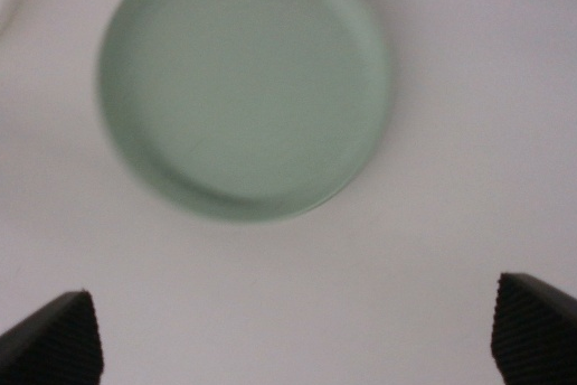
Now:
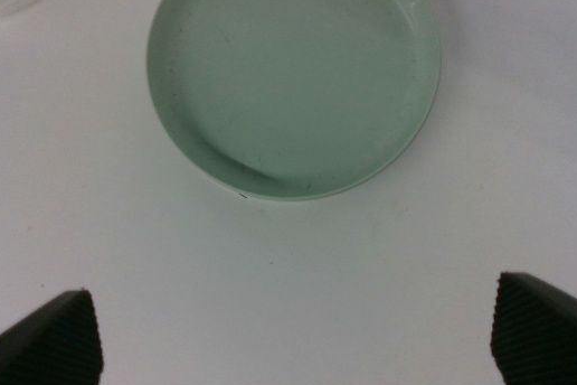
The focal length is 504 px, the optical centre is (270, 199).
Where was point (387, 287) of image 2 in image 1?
[367, 297]
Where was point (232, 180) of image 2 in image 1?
[202, 209]
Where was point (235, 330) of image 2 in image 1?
[223, 355]
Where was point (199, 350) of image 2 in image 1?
[191, 378]
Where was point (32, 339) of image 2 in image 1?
on the gripper
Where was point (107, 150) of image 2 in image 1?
[79, 190]
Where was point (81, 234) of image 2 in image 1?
[64, 277]
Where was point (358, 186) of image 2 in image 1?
[328, 199]
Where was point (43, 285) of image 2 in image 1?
hidden
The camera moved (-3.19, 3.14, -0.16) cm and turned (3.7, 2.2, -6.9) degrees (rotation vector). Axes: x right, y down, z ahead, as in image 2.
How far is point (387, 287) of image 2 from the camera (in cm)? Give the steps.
Same point in image 1: (367, 297)
Lens distortion: small
Without the rotation = (367, 297) rotated by (-3.7, -2.2, 6.9) degrees = (334, 340)
Parallax in x = 334 − 387 = -53 px
Pixels from centre = 334 − 270 = 64 px
Depth = (focal length × move right − pixels from centre × move ahead) / parallax = (504 × (-3.19) − 64 × (-0.16)) / (-53) = (-1607.76 − (-10.24)) / (-53) = -1597.52 / (-53) = 30.1 cm
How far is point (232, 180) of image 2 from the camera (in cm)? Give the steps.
Same point in image 1: (202, 209)
Lens distortion: small
Without the rotation = (202, 209) rotated by (-3.7, -2.2, 6.9) degrees = (179, 232)
Parallax in x = 179 − 232 = -53 px
Pixels from centre = 179 − 270 = -91 px
Depth = (focal length × move right − pixels from centre × move ahead) / parallax = (504 × (-3.19) − (-91) × (-0.16)) / (-53) = (-1607.76 − 14.56) / (-53) = -1622.32 / (-53) = 30.6 cm
